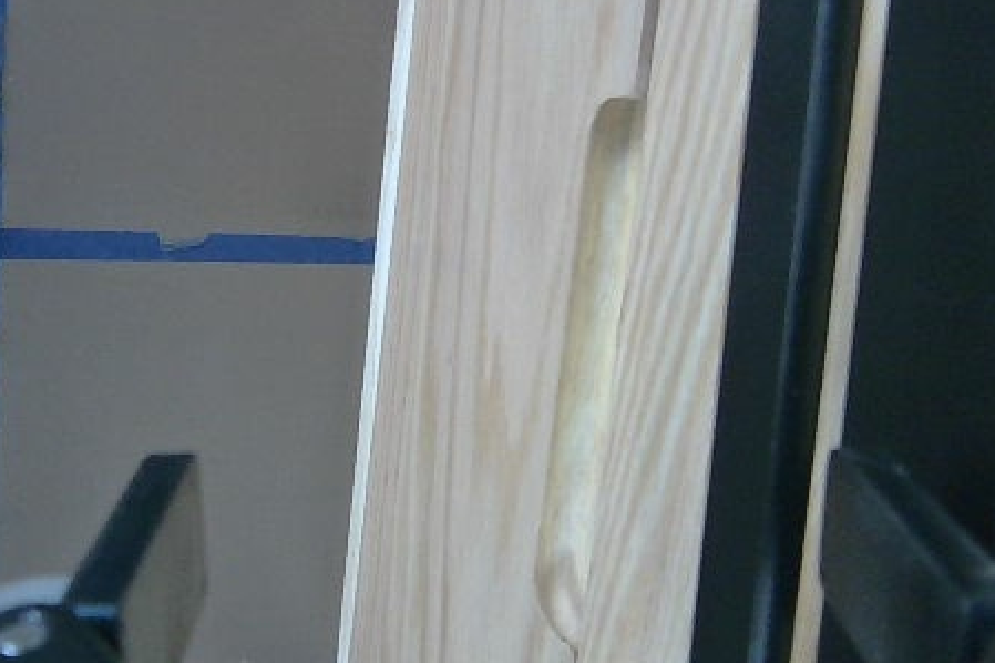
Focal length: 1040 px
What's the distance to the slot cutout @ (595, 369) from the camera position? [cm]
23.3
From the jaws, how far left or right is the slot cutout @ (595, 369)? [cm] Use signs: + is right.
2.3
